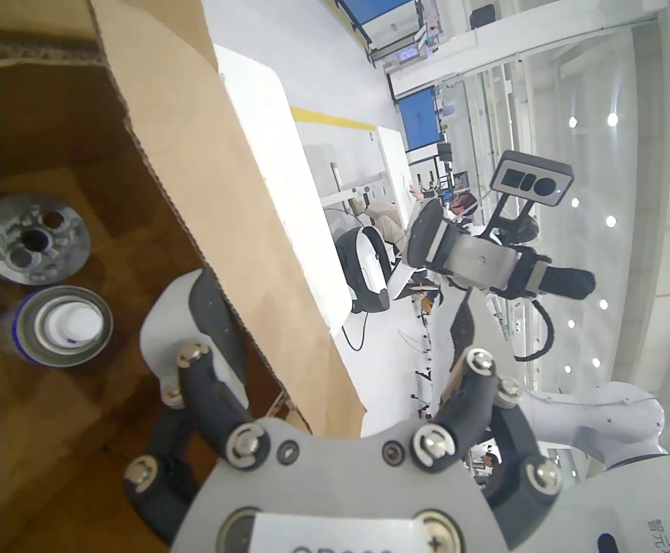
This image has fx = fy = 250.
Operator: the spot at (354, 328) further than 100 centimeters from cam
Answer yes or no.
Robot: Yes.
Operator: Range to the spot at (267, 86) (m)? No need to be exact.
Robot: Around 0.49 meters.
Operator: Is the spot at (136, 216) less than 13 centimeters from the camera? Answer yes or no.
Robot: No.
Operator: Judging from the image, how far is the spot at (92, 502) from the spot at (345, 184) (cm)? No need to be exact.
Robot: Around 266 centimeters.
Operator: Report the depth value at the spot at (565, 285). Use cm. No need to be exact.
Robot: Around 17 centimeters.
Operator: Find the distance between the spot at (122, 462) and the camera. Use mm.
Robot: Around 181 millimeters.
